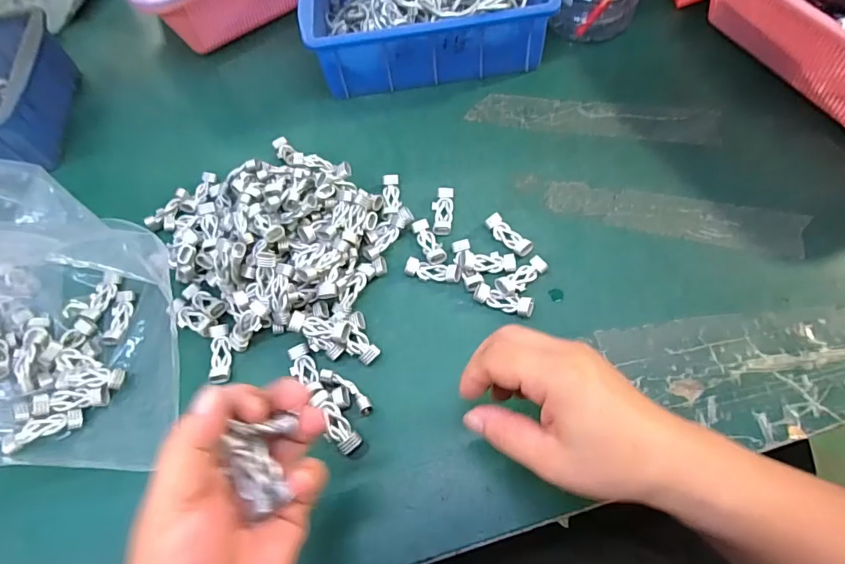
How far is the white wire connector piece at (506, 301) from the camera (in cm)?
35.7
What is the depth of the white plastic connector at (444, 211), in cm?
40.6
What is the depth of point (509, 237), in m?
0.380
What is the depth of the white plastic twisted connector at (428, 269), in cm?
37.6
